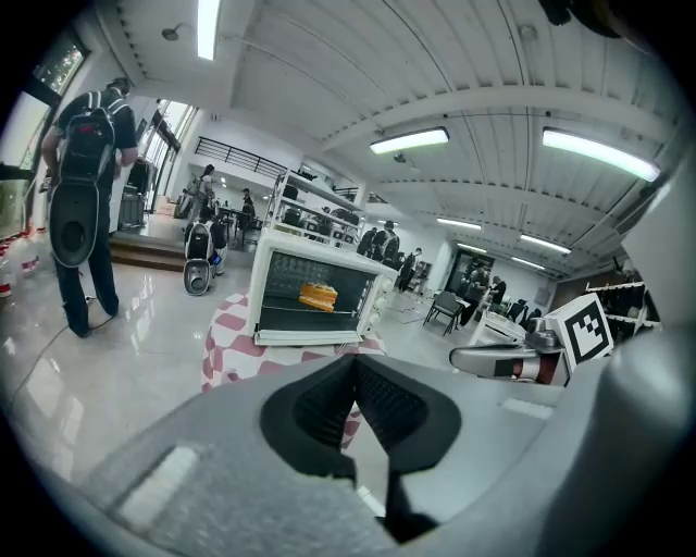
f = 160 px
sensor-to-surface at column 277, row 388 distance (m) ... 0.06
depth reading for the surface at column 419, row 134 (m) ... 1.50
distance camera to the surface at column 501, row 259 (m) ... 4.05
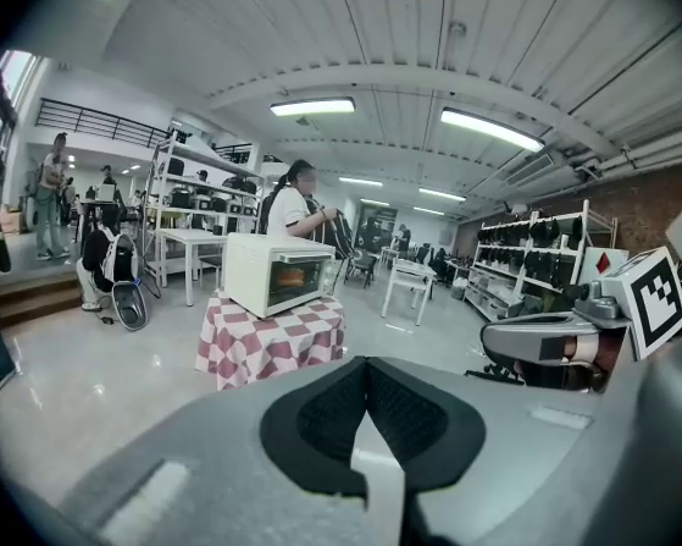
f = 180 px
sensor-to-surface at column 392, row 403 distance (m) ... 0.08
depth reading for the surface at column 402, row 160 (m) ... 3.45
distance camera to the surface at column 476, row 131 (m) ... 1.73
